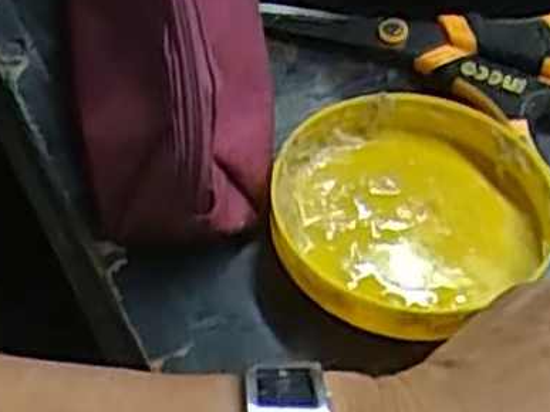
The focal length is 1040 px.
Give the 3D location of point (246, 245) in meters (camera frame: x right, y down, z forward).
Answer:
(-0.010, 0.014, 0.369)

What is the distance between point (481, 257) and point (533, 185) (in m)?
0.031

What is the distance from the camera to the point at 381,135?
386 mm

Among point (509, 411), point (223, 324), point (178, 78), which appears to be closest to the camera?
point (509, 411)

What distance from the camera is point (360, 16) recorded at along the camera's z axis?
16.28 inches

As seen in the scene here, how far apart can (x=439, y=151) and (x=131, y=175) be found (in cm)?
11.3

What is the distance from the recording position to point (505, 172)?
0.371 m

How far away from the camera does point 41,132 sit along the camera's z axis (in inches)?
15.37

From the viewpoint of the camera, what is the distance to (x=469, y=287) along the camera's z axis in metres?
0.353

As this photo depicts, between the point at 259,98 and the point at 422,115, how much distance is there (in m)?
0.059

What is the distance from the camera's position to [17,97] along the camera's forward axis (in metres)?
0.402

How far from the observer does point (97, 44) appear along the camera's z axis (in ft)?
1.261

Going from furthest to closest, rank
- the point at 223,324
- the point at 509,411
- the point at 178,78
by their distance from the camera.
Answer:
the point at 223,324 → the point at 178,78 → the point at 509,411

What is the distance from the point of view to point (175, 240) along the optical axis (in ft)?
1.178

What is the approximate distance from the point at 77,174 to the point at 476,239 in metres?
0.141

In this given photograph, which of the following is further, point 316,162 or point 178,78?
point 316,162

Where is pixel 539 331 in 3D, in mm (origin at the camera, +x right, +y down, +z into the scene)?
(68, 33, 283)

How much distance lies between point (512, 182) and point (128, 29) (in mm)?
145

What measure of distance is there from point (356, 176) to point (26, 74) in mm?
140

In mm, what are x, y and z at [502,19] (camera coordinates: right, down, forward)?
(86, -71, 406)

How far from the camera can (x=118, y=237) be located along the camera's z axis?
0.360 m

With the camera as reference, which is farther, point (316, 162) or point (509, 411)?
point (316, 162)
